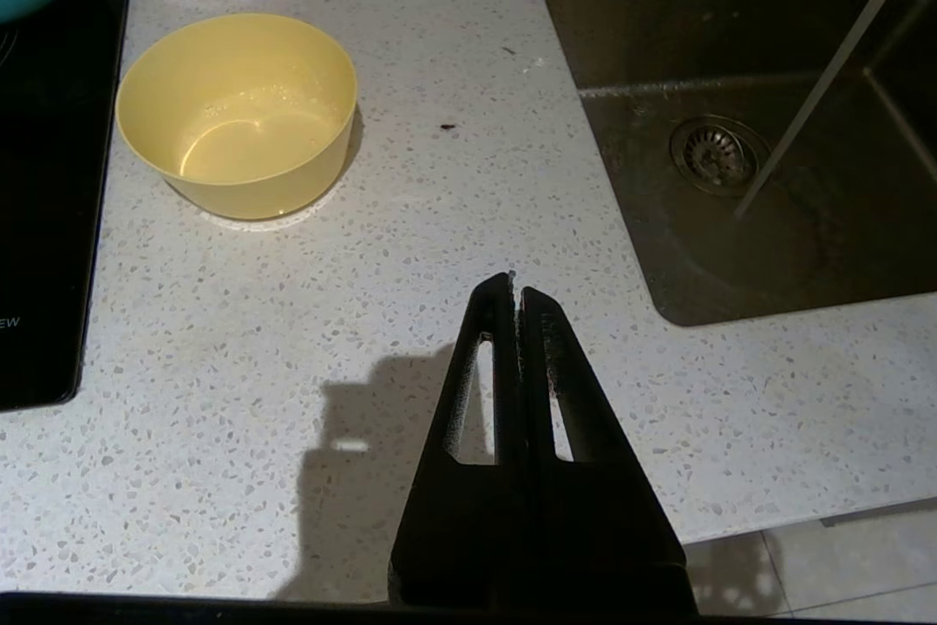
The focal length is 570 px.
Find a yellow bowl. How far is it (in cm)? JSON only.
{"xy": [238, 112], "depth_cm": 34.8}
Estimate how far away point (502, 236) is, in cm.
32.2
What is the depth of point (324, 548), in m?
0.248
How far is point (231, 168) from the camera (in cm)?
33.5
